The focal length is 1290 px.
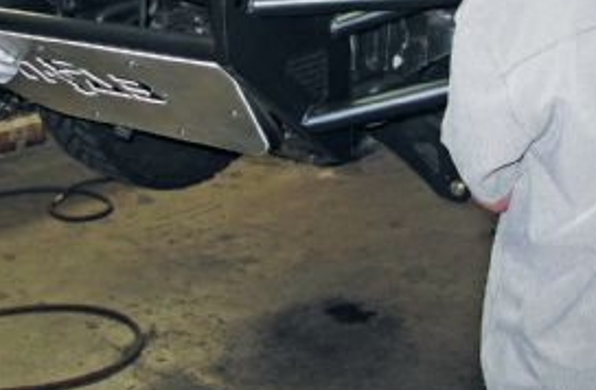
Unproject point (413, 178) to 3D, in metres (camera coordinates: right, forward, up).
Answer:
(0.47, 5.32, 0.07)

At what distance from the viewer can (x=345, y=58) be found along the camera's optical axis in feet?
9.24

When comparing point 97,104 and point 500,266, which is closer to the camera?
point 500,266

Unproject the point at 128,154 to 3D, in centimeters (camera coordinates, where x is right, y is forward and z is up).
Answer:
(-50, 380, 12)

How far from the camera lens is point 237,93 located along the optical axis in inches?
103

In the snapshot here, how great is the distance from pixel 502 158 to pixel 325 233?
3101 millimetres

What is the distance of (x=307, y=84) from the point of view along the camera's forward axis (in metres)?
2.73

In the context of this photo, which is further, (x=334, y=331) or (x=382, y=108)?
(x=334, y=331)

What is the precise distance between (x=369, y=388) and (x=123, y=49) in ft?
4.54

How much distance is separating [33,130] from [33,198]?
0.74 metres

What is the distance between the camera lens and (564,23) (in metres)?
1.58

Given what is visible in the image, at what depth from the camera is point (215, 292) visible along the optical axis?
424 cm

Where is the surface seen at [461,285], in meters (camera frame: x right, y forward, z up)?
(0.53, 4.30, -0.29)

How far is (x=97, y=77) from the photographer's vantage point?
2859 millimetres

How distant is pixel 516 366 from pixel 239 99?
1026 millimetres

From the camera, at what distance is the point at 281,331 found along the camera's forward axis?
3.98 m

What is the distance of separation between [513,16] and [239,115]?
46.0 inches

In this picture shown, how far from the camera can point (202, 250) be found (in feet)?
15.0

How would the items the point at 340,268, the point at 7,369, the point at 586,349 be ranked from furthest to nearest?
the point at 340,268
the point at 7,369
the point at 586,349

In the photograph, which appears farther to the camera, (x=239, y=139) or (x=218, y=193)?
(x=218, y=193)

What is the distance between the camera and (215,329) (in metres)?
3.98

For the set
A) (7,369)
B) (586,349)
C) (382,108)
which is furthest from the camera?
(7,369)

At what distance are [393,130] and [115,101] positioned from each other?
0.64 m
